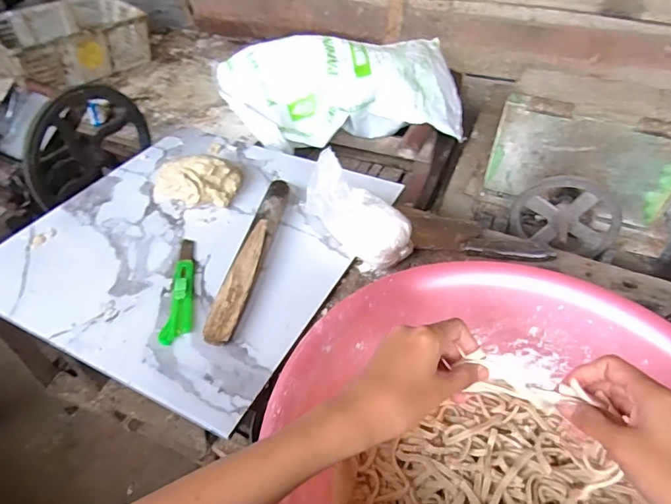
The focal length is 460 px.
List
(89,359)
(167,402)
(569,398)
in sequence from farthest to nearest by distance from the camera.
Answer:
1. (89,359)
2. (167,402)
3. (569,398)

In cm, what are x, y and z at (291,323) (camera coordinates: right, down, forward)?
(-5.5, 9.0, 58.5)

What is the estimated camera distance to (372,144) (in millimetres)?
1365

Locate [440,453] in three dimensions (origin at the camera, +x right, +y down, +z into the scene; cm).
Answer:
(10.1, 19.3, 44.5)

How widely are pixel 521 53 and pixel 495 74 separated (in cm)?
11.2

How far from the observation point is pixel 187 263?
653 mm

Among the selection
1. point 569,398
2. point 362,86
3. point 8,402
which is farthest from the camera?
point 8,402

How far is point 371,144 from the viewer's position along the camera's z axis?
1367mm

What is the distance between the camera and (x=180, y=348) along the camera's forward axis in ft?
1.83

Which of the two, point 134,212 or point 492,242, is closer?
point 492,242

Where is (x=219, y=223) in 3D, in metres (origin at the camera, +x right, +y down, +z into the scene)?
(-0.182, -0.044, 0.728)

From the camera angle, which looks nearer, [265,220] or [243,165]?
[265,220]

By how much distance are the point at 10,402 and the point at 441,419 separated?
1.55m

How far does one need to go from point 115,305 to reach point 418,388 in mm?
461

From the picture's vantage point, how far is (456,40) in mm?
1647

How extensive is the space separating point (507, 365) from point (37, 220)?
28.75 inches

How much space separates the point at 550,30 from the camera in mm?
1512

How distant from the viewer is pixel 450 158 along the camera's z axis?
1.52m

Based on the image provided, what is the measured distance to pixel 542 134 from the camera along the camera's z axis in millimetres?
935

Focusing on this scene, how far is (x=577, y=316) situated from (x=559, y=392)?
0.595ft

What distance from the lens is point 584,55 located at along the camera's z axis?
58.83 inches

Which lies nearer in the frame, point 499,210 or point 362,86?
point 499,210

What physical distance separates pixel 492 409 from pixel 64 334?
512mm
